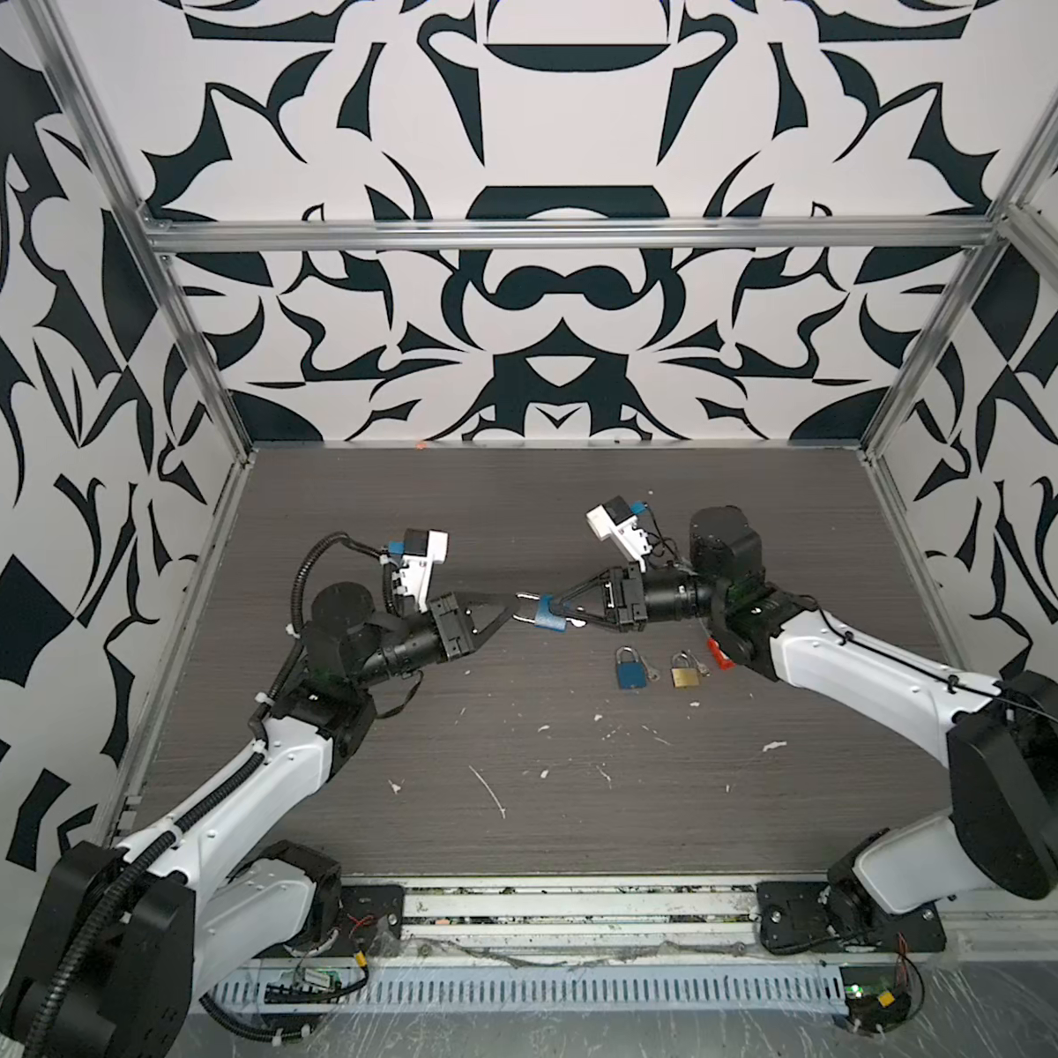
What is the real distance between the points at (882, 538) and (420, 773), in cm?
85.4
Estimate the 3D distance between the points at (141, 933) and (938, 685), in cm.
56.6
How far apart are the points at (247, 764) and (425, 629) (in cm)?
20.9
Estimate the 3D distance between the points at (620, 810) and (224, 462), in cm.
94.4
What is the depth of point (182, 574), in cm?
110.7
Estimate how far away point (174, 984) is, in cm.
42.8
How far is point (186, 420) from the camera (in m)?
1.115
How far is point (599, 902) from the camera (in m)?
0.777
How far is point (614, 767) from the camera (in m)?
0.871
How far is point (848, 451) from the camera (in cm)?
127.1
